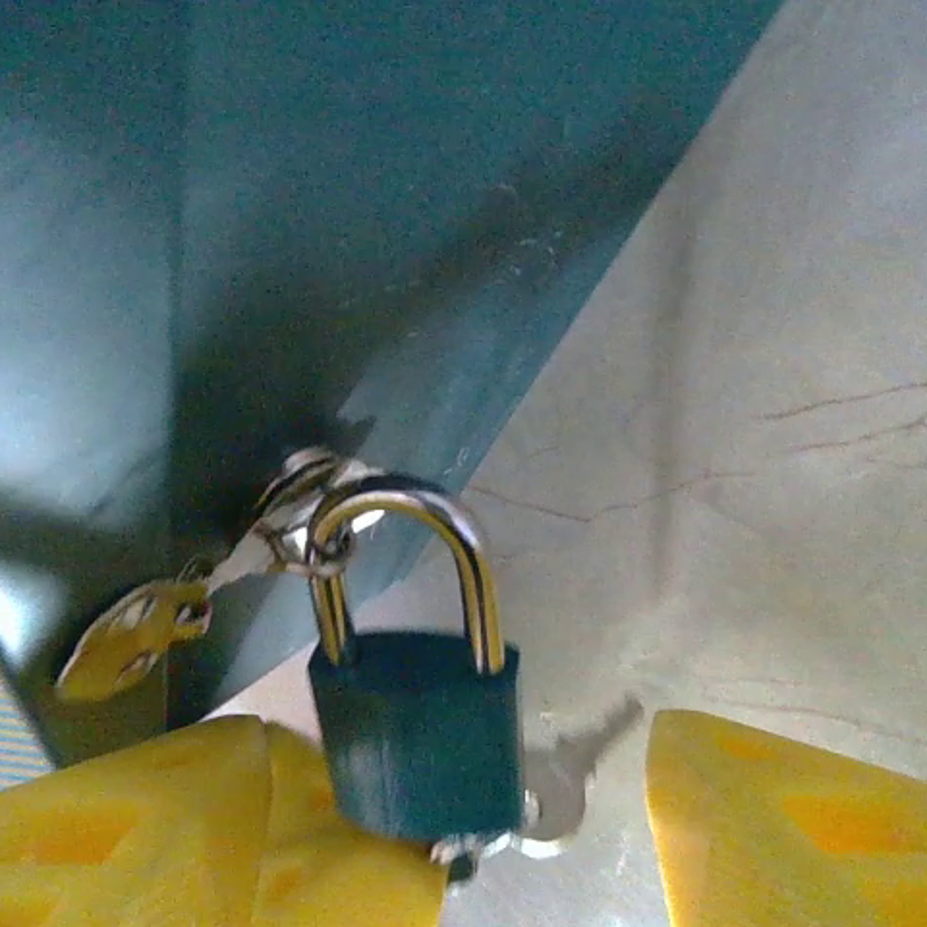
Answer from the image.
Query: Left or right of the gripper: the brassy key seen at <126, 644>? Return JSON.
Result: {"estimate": "left"}
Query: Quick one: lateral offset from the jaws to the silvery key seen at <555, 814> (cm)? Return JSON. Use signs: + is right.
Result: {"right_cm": 2.3}
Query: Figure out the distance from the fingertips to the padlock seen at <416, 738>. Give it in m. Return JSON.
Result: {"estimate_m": 0.009}
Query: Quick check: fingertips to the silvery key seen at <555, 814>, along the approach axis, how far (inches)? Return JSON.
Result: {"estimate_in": 1.9}
